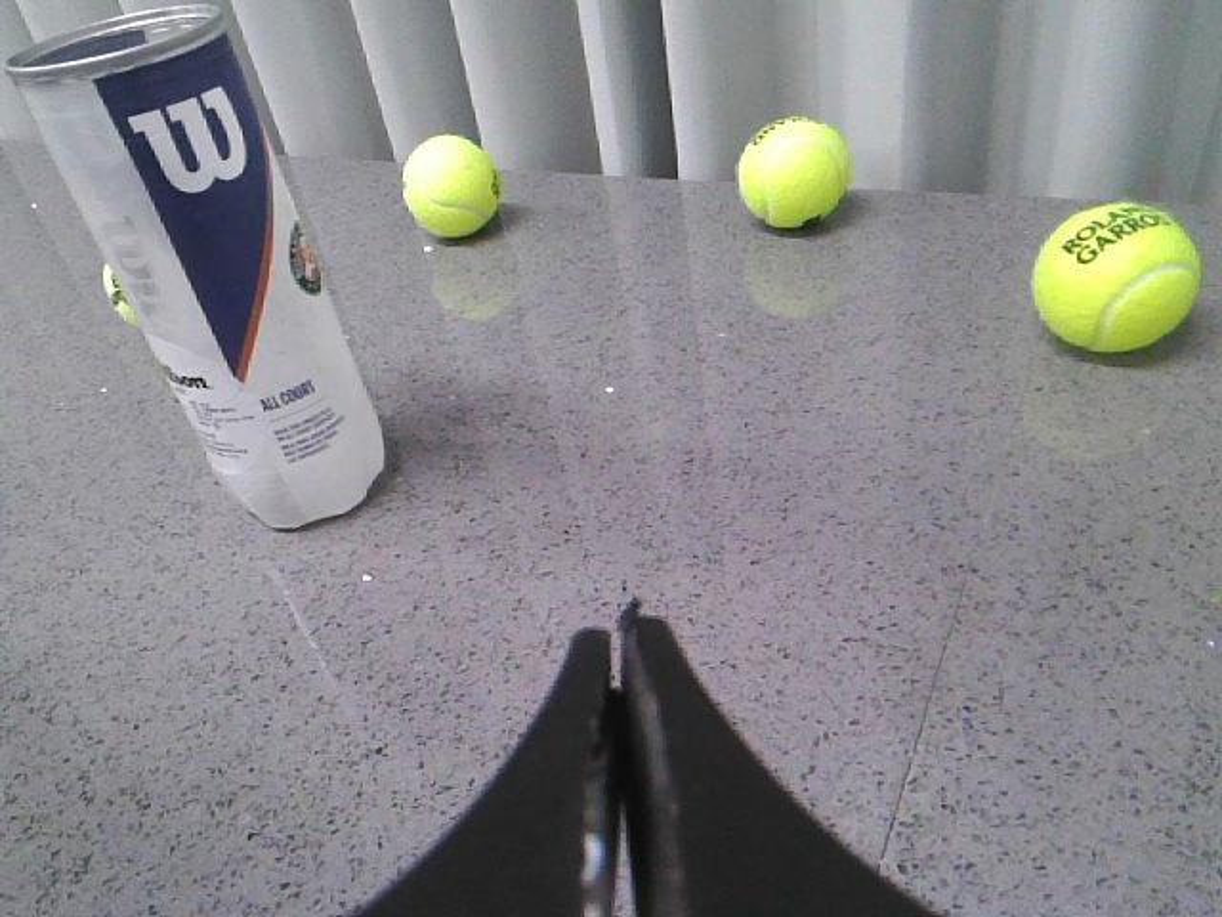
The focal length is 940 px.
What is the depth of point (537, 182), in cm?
73.2
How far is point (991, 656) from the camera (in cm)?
32.4
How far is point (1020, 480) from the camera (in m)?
0.390
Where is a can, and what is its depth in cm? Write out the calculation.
Location: (220, 268)
Edge pixels: (131, 300), (305, 233)
Size in the image = √((305 - 131)² + (300 - 233)²) = 186 px
Real size ≈ 6.8 cm
Depth = focal length × real size / size in the image = 940 × 6.8 / 186 = 34.4 cm
